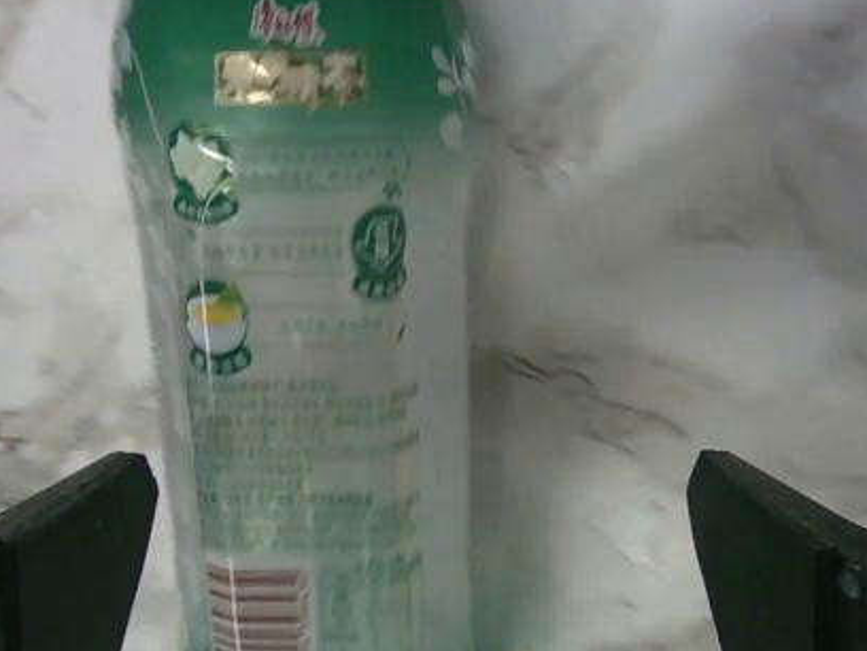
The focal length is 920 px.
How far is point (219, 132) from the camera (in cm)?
13.9
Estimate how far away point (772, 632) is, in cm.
11.2
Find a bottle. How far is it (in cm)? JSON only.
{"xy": [296, 60], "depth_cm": 13.7}
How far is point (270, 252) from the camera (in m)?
0.145
